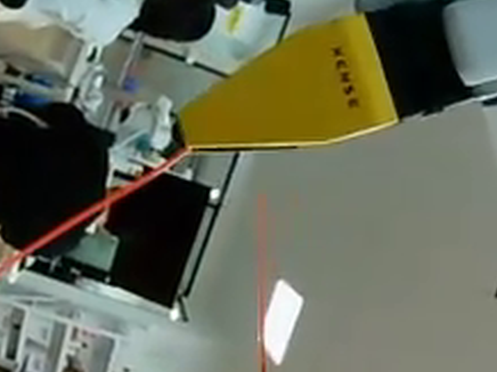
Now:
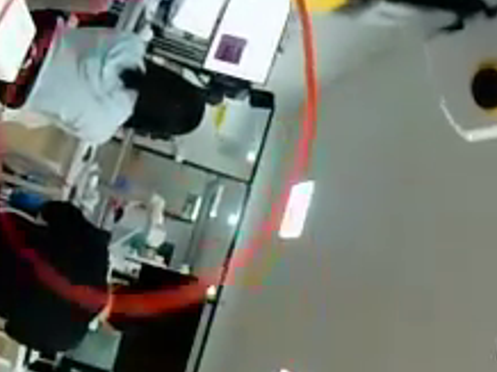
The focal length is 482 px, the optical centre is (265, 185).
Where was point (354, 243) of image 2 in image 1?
[361, 158]
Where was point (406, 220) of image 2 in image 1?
[416, 141]
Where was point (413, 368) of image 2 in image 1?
[410, 293]
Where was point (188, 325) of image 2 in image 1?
[187, 229]
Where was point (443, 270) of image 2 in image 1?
[449, 197]
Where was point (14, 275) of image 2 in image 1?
[10, 179]
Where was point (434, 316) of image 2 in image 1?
[435, 242]
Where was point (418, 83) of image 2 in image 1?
hidden
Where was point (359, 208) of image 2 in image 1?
hidden
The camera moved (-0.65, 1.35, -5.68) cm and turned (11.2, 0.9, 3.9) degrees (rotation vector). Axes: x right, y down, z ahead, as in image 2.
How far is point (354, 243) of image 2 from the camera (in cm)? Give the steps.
Same point in image 1: (361, 158)
Lens distortion: small
Without the rotation = (361, 158) rotated by (-11.2, -0.9, -3.9) degrees = (355, 246)
Parallax in y = 246 - 243 = 3 px, too small to triangulate
Depth by eye: about 363.5 cm
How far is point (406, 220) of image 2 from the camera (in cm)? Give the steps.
Same point in image 1: (416, 141)
Lens distortion: too large to triangulate
Depth by eye: about 303.5 cm
